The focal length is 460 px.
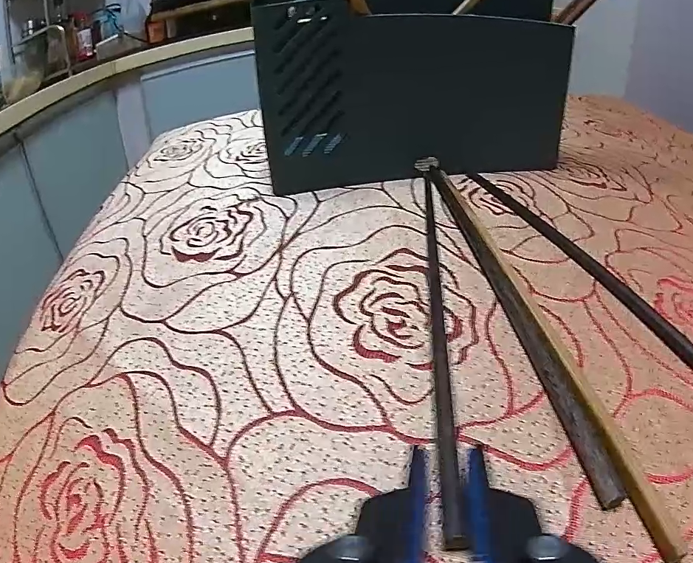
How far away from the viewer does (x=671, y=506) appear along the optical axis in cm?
9.6

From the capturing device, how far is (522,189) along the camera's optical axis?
0.28m

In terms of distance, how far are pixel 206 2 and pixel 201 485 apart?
125.1 cm

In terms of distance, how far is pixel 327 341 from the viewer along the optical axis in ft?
0.57

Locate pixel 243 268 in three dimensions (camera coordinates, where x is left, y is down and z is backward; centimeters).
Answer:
(5.2, -0.8, -22.7)

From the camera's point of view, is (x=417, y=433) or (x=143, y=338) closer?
(x=417, y=433)

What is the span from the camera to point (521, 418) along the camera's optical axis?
0.439 feet

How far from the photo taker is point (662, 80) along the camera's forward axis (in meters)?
0.80

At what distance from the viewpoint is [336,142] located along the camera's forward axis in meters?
0.28

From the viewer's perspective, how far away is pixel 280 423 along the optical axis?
14.4 cm

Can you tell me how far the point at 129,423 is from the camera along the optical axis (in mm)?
151

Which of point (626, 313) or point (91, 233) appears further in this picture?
point (91, 233)

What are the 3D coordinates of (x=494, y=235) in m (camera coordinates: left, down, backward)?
(-0.077, -0.025, -0.231)

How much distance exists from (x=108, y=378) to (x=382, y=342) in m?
0.12

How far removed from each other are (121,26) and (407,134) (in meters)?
1.50

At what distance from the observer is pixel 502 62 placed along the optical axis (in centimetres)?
26.0

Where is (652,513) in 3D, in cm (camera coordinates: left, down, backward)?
(-8.4, 6.4, -9.3)

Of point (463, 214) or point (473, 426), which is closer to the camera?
point (473, 426)

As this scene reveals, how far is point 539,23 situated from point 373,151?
0.14 meters

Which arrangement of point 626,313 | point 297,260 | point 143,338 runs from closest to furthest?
point 626,313 → point 143,338 → point 297,260

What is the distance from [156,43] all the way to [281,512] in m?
1.49

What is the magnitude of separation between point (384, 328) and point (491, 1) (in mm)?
254

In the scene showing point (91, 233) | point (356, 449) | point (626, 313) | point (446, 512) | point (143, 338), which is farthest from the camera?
point (91, 233)
